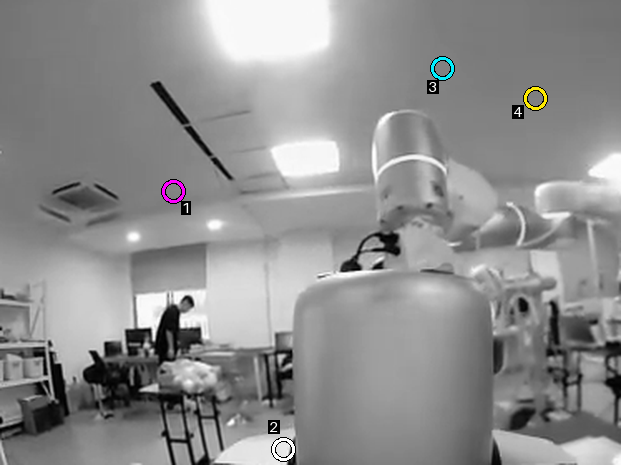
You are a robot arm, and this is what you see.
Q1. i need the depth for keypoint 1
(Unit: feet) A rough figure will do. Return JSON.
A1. {"estimate_ft": 13}

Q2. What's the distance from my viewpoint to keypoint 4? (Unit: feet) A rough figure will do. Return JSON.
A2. {"estimate_ft": 7}

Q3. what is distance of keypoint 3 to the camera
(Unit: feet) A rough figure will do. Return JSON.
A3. {"estimate_ft": 7}

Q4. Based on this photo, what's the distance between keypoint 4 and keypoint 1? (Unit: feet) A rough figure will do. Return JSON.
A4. {"estimate_ft": 12}

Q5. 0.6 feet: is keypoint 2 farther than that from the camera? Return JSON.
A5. {"estimate": false}

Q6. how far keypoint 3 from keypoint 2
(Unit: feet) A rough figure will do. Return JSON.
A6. {"estimate_ft": 8}

